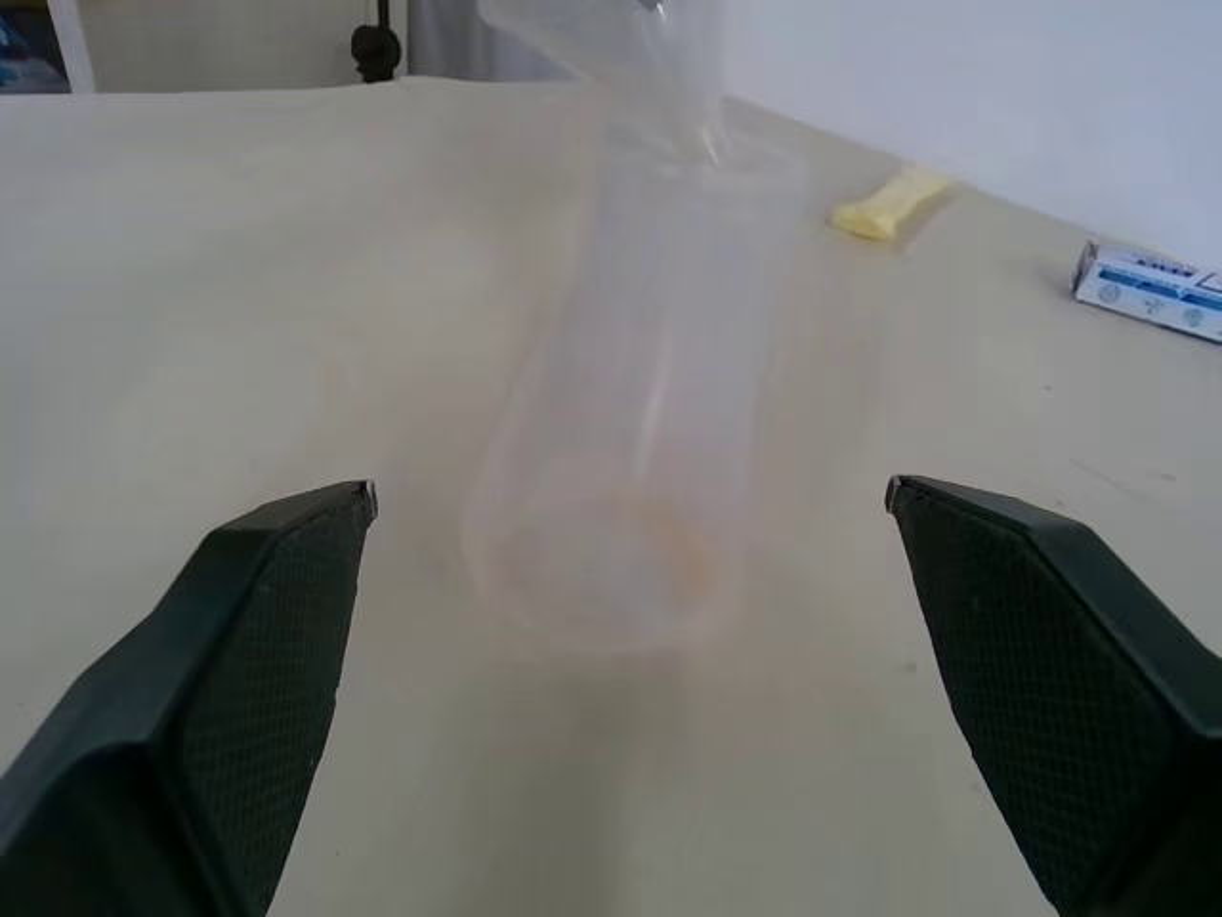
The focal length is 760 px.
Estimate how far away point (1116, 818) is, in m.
0.060
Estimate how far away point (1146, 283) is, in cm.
52.2
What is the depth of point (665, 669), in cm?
20.9
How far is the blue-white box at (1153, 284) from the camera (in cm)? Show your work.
Real span ≈ 4.4 cm
Endpoints: (1145, 319), (1160, 258)
Apparent span = √((1160 − 1145)² + (319 − 258)²) = 63 px
Distance = focal length × real span / apparent span = 760 × 4.4 / 63 = 53.1 cm
